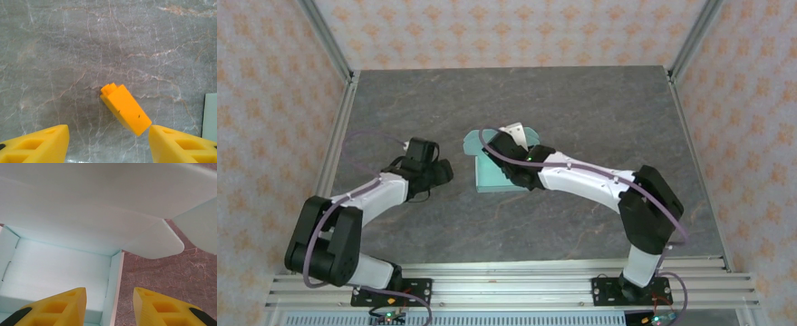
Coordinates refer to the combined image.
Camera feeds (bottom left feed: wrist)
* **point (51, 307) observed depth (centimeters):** 7.1
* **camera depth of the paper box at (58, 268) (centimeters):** 19.2
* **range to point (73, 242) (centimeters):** 17.3
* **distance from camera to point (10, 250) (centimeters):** 17.7
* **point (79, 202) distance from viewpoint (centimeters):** 8.0
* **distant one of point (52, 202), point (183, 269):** point (183, 269)
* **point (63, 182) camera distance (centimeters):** 6.4
